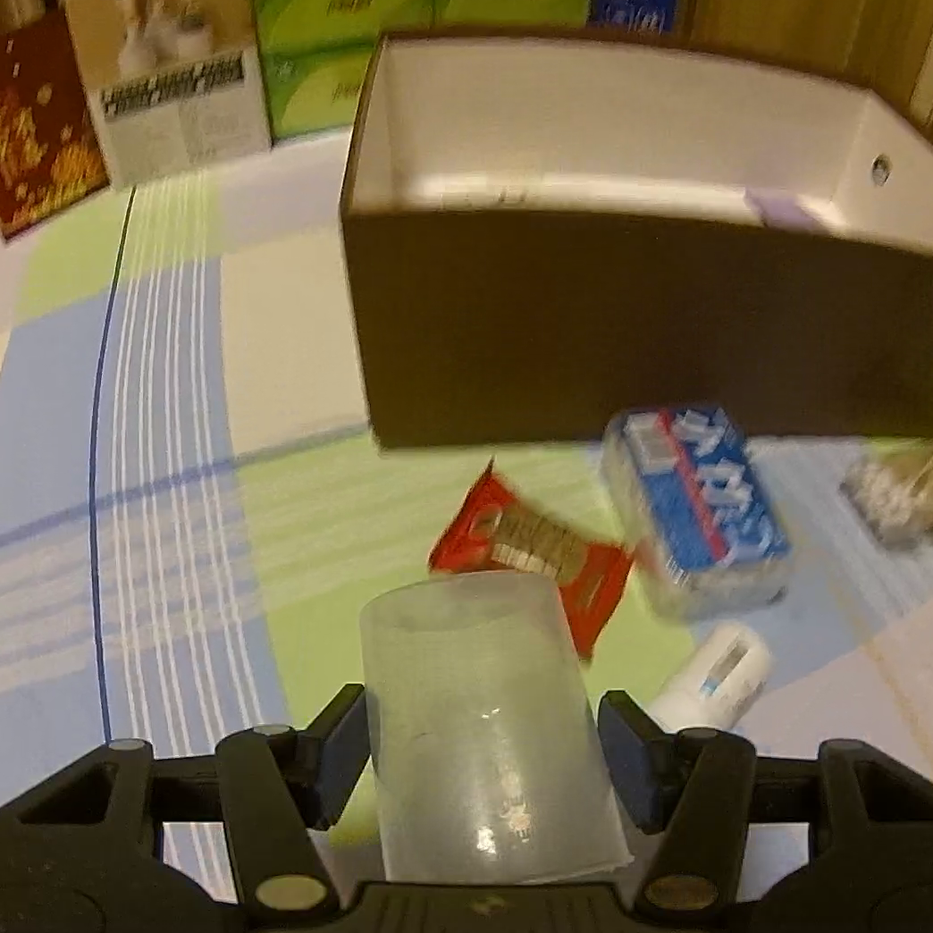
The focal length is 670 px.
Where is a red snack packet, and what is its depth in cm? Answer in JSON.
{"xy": [498, 531], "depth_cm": 23.1}
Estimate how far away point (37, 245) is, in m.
0.380
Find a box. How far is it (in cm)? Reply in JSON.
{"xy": [165, 46], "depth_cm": 33.1}
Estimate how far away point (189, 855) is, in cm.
19.2
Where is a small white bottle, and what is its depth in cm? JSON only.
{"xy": [726, 672], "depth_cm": 20.4}
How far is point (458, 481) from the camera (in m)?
0.279
